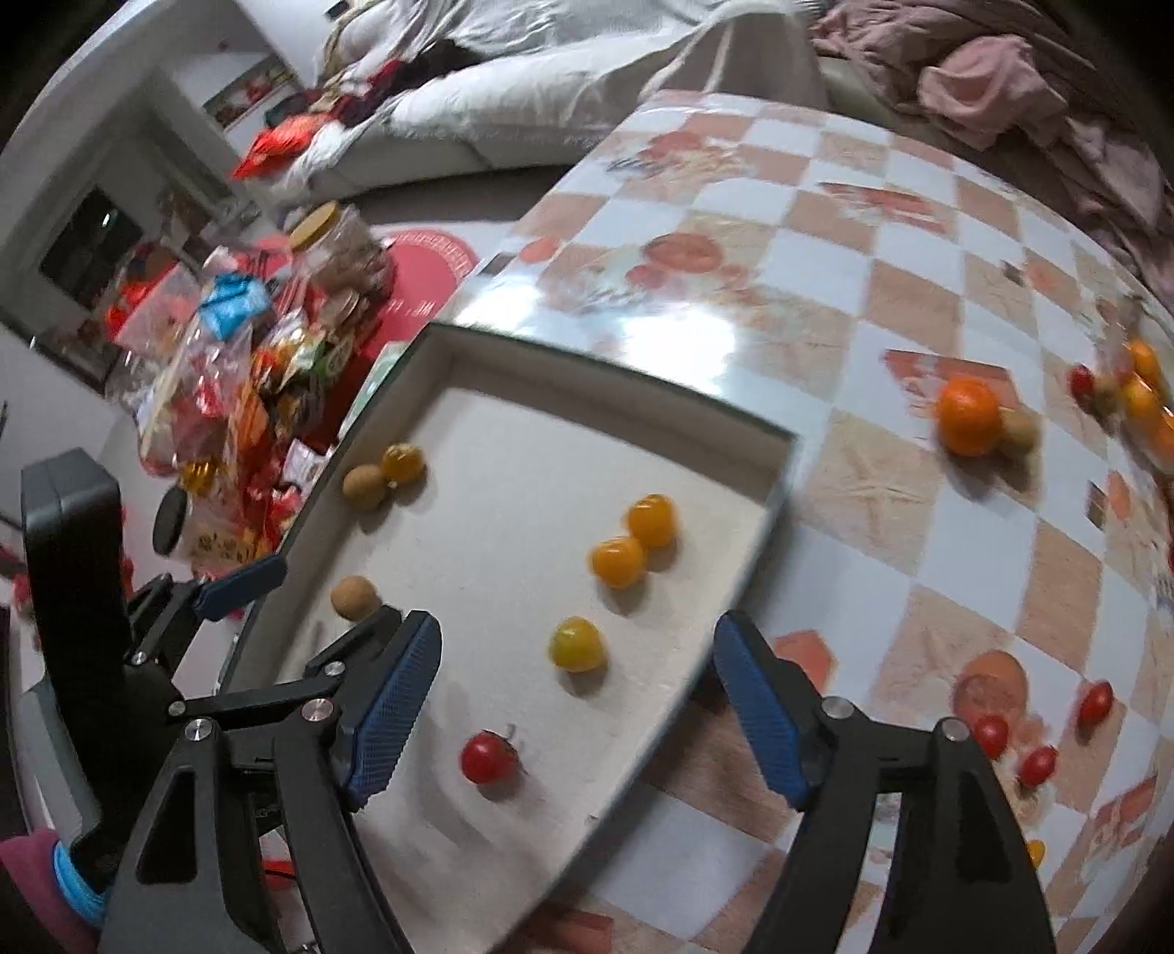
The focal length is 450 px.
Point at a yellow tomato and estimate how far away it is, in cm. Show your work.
Location: (578, 644)
Edges: (548, 645), (605, 645)
Apparent size = 605 - 548 = 57 px
Actual size: about 2.2 cm
Depth = focal length * actual size / apparent size = 450 * 2.2 / 57 = 17.4 cm
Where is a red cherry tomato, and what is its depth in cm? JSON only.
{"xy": [489, 758], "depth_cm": 15.7}
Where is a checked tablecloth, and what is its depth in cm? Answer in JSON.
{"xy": [844, 243], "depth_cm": 22.0}
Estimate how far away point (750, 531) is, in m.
0.182
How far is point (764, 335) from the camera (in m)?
0.215
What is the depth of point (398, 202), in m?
1.512
